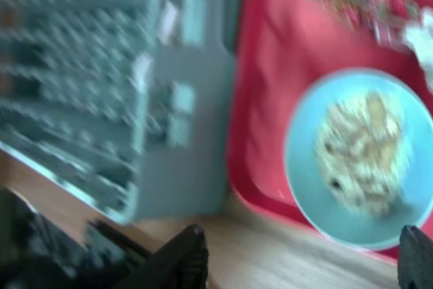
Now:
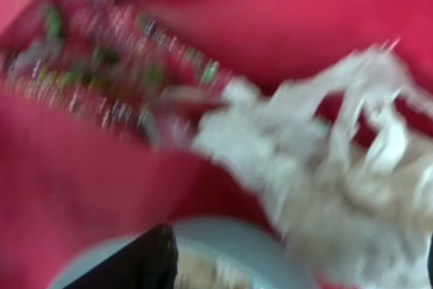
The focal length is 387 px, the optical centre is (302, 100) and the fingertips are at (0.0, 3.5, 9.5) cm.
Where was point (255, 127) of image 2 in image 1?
[432, 35]
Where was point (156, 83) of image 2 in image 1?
[384, 13]
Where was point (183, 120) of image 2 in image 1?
[394, 32]
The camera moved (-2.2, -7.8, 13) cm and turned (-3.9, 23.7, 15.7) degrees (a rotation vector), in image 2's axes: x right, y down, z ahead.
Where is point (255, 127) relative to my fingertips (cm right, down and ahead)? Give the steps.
Match in image 1: (432, 35)
Lens distortion: small
With the camera's turn undone = (432, 35) rotated by (3.9, -23.7, -15.7) degrees = (245, 0)
Disparity in y = 0 − 127 = -127 px
Pixels from centre = 0 − 100 = -100 px
Depth = (focal length × move down − pixels from centre × move ahead) ÷ disparity = (387 × (-7.8) − (-100) × 13) ÷ (-127) = (-3018.6 − (-1300)) ÷ (-127) = -1718.6 ÷ (-127) = 13.5 cm
Right of the camera = (x − centre x) × depth ÷ focal length = (255 − 302) × 13.5 ÷ 387 = -1.6 cm
Down from the camera = (y − centre y) × depth ÷ focal length = (127 − 100) × 13.5 ÷ 387 = 0.9 cm
Offset = (right, down, depth) − fingertips = (-1.6, 0.9, 13.5) − (0.0, 3.5, 9.5) = (-1.6, -2.6, 4.0) cm
Between the fingers? no
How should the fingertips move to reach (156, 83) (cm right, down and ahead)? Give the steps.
Match in image 1: (384, 13)
Lens distortion: small
With the camera's turn undone = (384, 13) rotated by (3.9, -23.7, -15.7) degrees = (192, -14)
Disparity in y = -14 − 83 = -97 px
Pixels from centre = -14 − 100 = -114 px
Depth = (focal length × move down − pixels from centre × move ahead) ÷ disparity = (387 × (-7.8) − (-114) × 13) ÷ (-97) = (-3018.6 − (-1482)) ÷ (-97) = -1536.6 ÷ (-97) = 15.8 cm
Right of the camera = (x − centre x) × depth ÷ focal length = (156 − 302) × 15.8 ÷ 387 = -6.0 cm
Down from the camera = (y − centre y) × depth ÷ focal length = (83 − 100) × 15.8 ÷ 387 = -0.7 cm
Offset = (right, down, depth) − fingertips = (-6.0, -0.7, 15.8) − (0.0, 3.5, 9.5) = (-6.0, -4.2, 6.3) cm
Between the fingers? no
